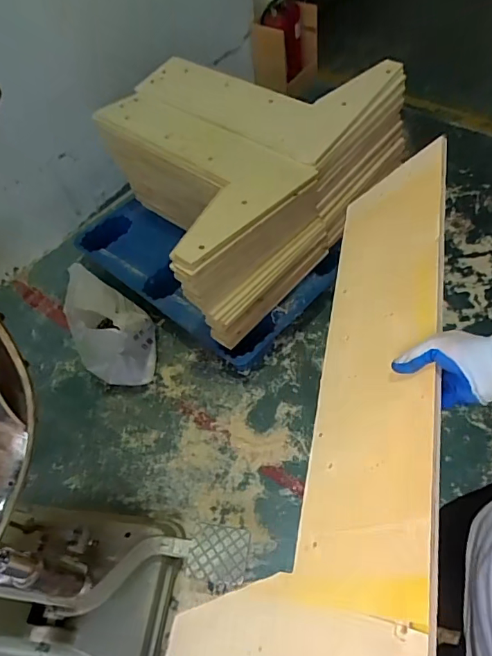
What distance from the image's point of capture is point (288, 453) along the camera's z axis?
1.531 m

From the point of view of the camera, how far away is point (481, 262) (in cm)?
201.1

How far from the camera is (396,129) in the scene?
1.964 m

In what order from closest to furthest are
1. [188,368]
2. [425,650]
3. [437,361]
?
[425,650] → [437,361] → [188,368]

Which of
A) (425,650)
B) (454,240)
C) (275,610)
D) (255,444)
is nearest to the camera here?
(425,650)

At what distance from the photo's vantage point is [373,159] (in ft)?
6.241

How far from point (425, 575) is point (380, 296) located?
389mm

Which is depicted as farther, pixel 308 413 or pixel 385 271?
pixel 308 413

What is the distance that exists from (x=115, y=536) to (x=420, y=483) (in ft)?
3.591

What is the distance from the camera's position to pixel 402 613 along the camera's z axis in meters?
0.448

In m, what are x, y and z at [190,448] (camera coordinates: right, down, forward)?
(-0.181, 0.402, 1.573)

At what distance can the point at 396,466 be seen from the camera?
0.534m

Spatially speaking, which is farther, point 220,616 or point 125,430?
point 125,430

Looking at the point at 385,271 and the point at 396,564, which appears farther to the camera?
the point at 385,271

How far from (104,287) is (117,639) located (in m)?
1.008

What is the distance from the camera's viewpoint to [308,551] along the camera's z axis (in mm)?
599

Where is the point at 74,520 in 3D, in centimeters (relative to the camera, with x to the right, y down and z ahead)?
(-49.7, 56.2, 139.7)

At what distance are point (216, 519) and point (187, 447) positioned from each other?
0.259 m

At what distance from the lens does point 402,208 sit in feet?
2.473

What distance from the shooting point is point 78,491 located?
5.144ft

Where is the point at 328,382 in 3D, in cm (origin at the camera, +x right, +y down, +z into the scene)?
(12.6, 8.4, 70.7)

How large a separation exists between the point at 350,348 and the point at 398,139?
1636 millimetres

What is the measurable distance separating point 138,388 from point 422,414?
136.3 cm
